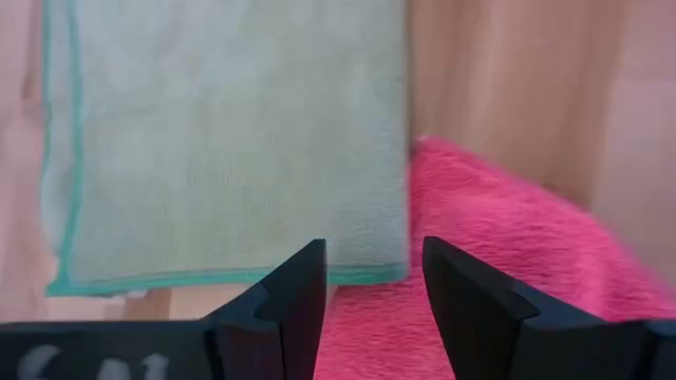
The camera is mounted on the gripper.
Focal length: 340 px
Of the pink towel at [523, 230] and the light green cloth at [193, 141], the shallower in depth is the pink towel.
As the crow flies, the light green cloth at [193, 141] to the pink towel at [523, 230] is 15 cm.
